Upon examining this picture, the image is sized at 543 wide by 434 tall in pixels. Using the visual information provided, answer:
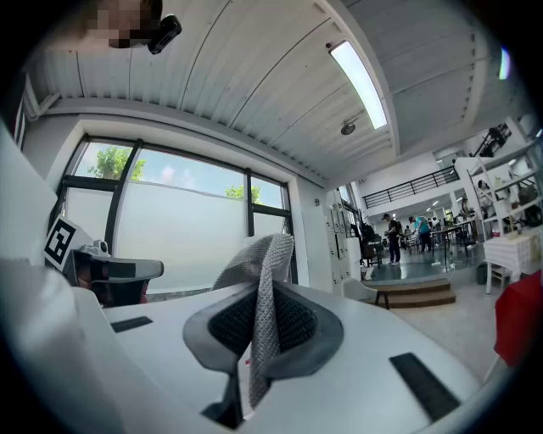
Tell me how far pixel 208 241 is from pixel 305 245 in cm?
154.3

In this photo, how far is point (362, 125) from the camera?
55.25 inches

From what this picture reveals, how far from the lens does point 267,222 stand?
6.818 feet

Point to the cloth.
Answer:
(265, 269)

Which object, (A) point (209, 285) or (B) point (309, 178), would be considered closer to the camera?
(A) point (209, 285)

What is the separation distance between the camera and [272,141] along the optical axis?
1781mm

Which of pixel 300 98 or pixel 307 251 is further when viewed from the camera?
pixel 307 251

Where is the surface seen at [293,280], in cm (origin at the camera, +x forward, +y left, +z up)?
(221.6, -42.8, -123.3)

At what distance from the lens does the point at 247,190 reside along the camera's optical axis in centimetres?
187.1

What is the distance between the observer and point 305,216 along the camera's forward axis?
85.92 inches

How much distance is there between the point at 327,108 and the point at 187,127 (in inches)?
66.08

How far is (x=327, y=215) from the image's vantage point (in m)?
2.023

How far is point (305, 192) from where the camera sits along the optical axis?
8.006 ft

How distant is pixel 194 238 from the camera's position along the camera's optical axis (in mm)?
1327

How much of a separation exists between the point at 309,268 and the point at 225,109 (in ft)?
8.592

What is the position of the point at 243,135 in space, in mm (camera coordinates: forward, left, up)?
(1576, 375, 1109)

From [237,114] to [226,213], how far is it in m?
1.259

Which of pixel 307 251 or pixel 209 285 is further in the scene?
pixel 307 251
